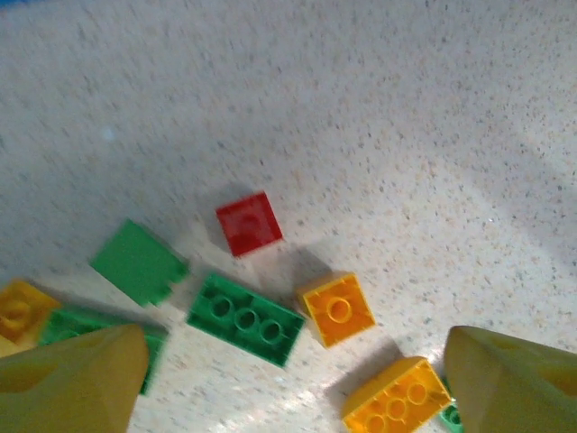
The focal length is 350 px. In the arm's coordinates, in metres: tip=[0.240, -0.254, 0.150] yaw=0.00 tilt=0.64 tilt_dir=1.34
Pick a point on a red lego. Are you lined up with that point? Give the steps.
Red lego: at (247, 220)
Going straight down, the gripper lands at: (260, 301)
Offset right in the picture: about -0.009 m
Offset up in the picture: about 0.048 m
Picture right, in the arm's axes = (cos(yaw), sin(yaw)) = (cos(0.00), sin(0.00)) = (1.000, 0.000)
Picture up, in the arm's axes = (-sin(yaw), cos(yaw)) = (0.000, 1.000)
Move = offset right * picture right + offset up * picture up = -0.009 * (1.000, 0.000) + 0.048 * (0.000, 1.000) = (-0.009, 0.048) m
New position = tip + move = (0.240, -0.254) + (-0.009, 0.048) = (0.231, -0.206) m
Length of the move = sqrt((-0.009)^2 + 0.048^2) = 0.049 m
Lined up (within 0.02 m)? 0.049 >= 0.02, so no
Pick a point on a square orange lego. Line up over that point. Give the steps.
Square orange lego: at (27, 307)
Going straight down, the gripper lands at: (260, 301)
Offset right in the picture: about -0.131 m
Offset up in the picture: about -0.002 m
Picture right, in the arm's axes = (cos(yaw), sin(yaw)) = (cos(0.00), sin(0.00)) = (1.000, 0.000)
Picture up, in the arm's axes = (-sin(yaw), cos(yaw)) = (0.000, 1.000)
Move = offset right * picture right + offset up * picture up = -0.131 * (1.000, 0.000) + (-0.002) * (0.000, 1.000) = (-0.131, -0.002) m
New position = tip + move = (0.240, -0.254) + (-0.131, -0.002) = (0.109, -0.256) m
Length of the move = sqrt((-0.131)^2 + (-0.002)^2) = 0.131 m
Already lined up (within 0.02 m)? 0.131 >= 0.02, so no
